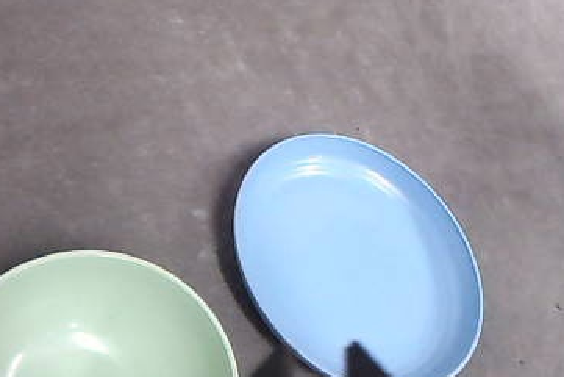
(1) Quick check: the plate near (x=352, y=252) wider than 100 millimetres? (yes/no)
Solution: yes
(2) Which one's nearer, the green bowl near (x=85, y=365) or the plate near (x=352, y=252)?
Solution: the green bowl
